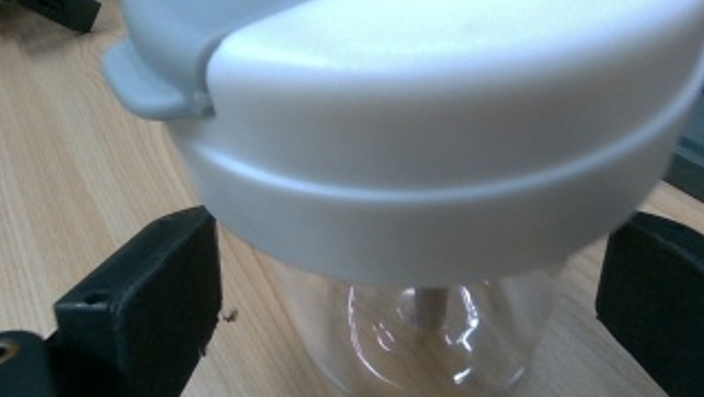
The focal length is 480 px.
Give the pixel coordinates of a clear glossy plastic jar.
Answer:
(424, 334)

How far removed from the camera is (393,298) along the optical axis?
0.504 ft

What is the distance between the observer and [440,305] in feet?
0.463

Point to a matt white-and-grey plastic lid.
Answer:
(446, 91)

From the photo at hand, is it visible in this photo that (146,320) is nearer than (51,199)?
Yes

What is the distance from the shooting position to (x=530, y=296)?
151 mm

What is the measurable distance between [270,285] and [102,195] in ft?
0.313

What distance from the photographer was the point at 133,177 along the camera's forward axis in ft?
0.703

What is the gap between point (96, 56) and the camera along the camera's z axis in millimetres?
296

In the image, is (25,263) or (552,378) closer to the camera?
(552,378)

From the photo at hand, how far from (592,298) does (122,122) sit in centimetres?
22.5

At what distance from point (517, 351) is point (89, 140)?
215 millimetres

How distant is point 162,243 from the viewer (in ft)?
0.250

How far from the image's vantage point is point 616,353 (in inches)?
5.35

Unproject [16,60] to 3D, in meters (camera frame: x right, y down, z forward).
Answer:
(-0.208, -0.086, 0.302)

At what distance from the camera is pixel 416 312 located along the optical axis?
146 mm

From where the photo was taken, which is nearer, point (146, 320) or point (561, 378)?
point (146, 320)

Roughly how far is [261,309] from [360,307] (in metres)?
0.034

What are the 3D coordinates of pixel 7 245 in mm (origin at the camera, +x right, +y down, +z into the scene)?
(-139, 19, 194)
